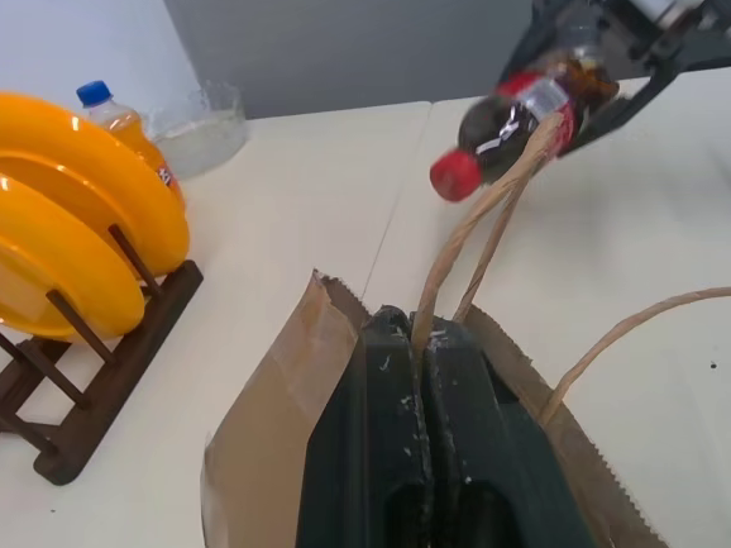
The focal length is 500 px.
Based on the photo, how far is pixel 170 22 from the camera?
801 mm

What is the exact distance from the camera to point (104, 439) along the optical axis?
0.353 meters

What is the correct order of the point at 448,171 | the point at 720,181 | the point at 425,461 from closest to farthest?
1. the point at 425,461
2. the point at 448,171
3. the point at 720,181

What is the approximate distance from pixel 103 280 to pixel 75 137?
0.101 meters

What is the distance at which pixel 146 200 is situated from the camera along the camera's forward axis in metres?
0.380

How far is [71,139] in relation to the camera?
0.346 m

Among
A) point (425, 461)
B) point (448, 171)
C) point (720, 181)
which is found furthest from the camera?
point (720, 181)

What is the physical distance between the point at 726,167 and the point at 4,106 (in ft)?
1.796

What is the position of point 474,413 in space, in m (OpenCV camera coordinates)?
(0.014, 0.018, 0.064)

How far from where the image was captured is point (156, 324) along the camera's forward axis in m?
0.420

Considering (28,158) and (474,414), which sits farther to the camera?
(28,158)

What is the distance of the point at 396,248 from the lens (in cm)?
43.4

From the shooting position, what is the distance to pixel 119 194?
373 millimetres

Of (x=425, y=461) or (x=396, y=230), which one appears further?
(x=396, y=230)

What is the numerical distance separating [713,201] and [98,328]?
0.487 m

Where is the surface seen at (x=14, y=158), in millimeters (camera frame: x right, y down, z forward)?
(-252, -83, 359)

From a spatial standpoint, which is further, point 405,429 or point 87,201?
point 87,201

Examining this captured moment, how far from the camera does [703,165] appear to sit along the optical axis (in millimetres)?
420

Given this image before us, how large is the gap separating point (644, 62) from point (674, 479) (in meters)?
0.222

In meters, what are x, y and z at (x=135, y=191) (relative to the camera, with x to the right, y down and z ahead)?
(-0.171, -0.061, 0.373)

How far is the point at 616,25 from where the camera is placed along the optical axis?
27.3 centimetres

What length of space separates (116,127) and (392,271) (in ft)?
1.092

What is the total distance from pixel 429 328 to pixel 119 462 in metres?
0.331
